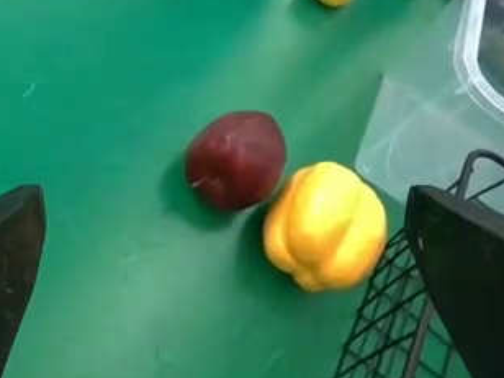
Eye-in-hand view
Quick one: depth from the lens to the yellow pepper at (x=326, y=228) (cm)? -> ~33.6 cm
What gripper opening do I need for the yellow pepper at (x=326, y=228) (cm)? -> ~7.6 cm
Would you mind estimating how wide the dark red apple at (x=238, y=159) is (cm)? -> ~6.9 cm
